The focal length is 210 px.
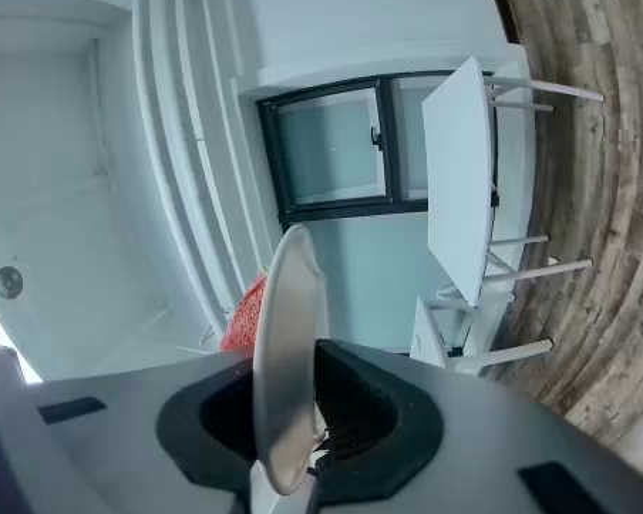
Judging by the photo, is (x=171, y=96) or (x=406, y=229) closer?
(x=171, y=96)

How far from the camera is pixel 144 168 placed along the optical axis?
1184mm

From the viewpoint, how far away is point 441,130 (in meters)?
0.678

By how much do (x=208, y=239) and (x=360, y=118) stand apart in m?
1.288

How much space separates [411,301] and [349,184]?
4.259ft

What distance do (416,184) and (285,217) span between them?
1033mm

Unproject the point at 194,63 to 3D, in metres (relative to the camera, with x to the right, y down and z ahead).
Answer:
(-0.769, -1.186, 0.886)

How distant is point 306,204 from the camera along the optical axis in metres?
1.591

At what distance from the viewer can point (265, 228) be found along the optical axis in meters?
1.518

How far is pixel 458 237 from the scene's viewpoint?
2.375 ft

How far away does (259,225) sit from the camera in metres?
1.469

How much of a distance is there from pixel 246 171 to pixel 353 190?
30.86 inches

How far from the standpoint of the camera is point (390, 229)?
169.9cm

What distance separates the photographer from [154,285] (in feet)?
5.844

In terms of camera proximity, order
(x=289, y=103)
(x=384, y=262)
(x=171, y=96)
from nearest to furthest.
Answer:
(x=171, y=96), (x=289, y=103), (x=384, y=262)

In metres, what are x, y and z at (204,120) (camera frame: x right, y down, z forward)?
(-0.719, -0.841, 1.061)

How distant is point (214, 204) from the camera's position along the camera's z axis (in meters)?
1.326

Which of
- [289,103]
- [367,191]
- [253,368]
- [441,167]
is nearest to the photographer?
[253,368]

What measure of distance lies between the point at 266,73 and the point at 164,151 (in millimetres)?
723

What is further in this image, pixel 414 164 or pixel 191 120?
pixel 414 164

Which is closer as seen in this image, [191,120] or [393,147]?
[191,120]

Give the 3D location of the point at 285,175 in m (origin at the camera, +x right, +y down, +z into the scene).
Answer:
(-0.267, -0.606, 1.517)

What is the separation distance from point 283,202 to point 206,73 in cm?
103.5
